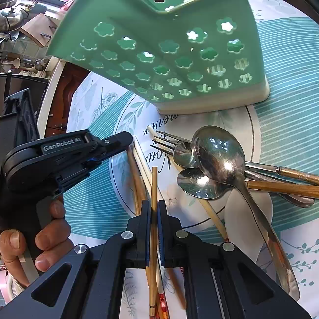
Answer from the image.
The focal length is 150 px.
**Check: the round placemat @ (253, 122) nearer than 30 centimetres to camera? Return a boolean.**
True

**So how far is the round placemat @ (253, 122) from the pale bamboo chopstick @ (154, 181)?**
About 10.0 centimetres

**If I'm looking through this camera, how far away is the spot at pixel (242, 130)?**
About 11.0 centimetres

